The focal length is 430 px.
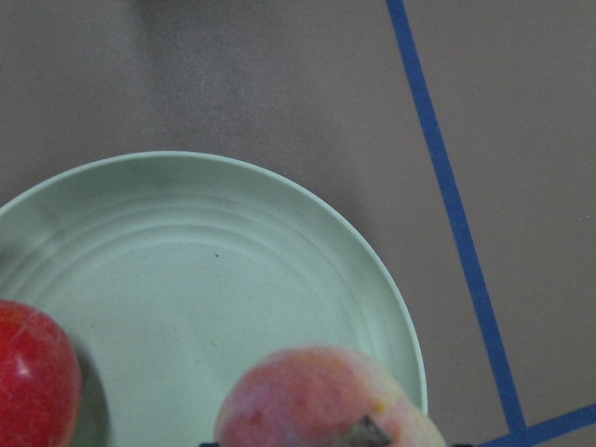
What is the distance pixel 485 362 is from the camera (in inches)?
9.12

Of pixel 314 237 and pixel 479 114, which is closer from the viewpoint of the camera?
pixel 314 237

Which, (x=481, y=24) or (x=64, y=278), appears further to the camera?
(x=481, y=24)

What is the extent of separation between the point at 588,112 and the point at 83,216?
0.939 feet

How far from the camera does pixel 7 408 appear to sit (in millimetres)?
140

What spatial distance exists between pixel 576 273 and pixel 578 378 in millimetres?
58

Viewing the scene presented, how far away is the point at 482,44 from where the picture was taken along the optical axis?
0.252m

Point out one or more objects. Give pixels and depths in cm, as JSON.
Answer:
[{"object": "pink-yellow peach", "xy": [307, 401], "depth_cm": 15.5}]

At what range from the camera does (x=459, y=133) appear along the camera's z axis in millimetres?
244

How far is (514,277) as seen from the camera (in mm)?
239

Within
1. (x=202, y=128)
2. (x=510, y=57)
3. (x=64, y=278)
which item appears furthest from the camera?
(x=510, y=57)

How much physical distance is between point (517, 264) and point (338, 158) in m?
0.116

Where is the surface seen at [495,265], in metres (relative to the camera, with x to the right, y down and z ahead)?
(0.110, 0.024, 0.238)

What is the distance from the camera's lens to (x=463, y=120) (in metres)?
0.245

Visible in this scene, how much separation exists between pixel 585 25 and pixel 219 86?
0.225 metres

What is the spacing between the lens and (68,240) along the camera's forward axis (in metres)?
0.204

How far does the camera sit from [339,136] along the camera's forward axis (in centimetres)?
23.6

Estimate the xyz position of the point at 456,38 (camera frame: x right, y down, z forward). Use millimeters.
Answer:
(93, -107, 251)
